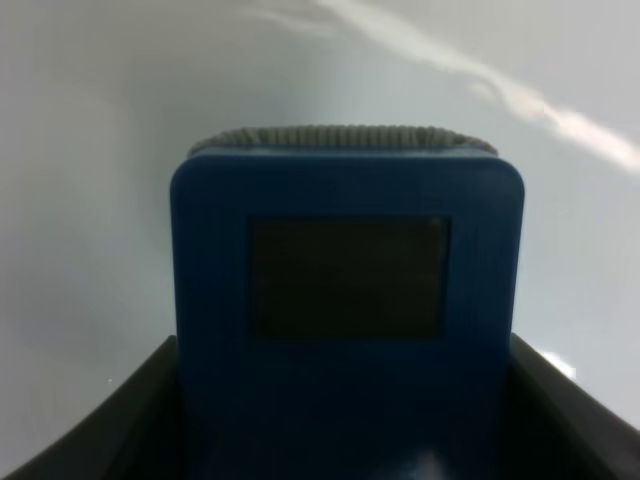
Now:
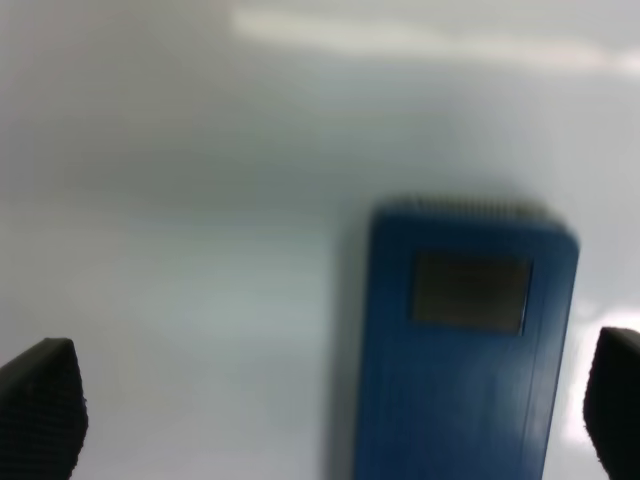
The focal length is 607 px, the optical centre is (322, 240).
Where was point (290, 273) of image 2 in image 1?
out of view
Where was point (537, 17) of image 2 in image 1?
out of view
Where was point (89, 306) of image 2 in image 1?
out of view
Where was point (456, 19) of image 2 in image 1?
out of view
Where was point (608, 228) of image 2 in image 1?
out of view
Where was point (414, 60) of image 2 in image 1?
out of view
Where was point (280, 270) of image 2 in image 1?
out of view
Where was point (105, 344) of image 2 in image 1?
out of view
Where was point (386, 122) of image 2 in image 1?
out of view
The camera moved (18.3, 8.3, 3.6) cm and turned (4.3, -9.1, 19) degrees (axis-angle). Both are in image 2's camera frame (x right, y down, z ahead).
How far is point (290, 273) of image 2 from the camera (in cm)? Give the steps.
Same point in image 1: out of view, so can't triangulate
Depth ≈ 20.0 cm
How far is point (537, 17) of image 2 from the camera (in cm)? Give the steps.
Same point in image 1: out of view, so can't triangulate
Depth ≈ 18.5 cm
